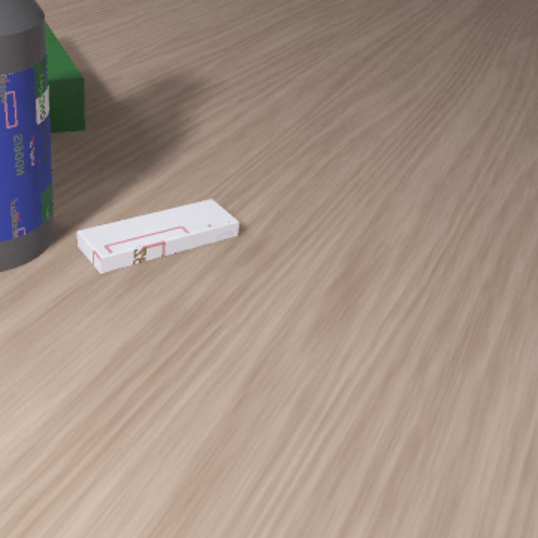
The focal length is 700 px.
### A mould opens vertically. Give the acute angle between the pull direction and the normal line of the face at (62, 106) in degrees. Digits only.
90

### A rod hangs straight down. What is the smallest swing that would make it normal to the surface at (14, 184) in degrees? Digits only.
90

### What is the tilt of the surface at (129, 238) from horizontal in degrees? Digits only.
0

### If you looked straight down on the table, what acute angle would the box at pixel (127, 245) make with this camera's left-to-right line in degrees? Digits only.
37

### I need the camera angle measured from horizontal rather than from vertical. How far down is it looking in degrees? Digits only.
34

